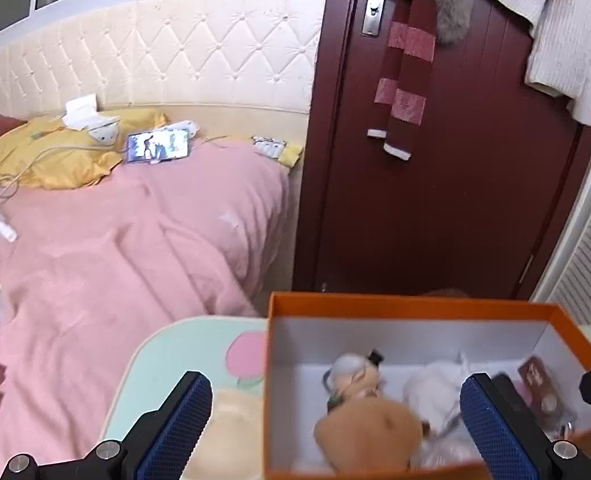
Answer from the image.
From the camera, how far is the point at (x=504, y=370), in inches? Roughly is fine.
Somewhere near 10 in.
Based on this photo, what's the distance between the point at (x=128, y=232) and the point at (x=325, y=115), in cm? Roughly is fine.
It comes to 56 cm.
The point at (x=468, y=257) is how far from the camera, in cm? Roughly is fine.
The camera is 96 cm from the point at (x=468, y=257).
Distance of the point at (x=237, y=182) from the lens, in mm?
I'd say 650 mm.
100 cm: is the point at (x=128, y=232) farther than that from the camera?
no
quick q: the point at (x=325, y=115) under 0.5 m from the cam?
no
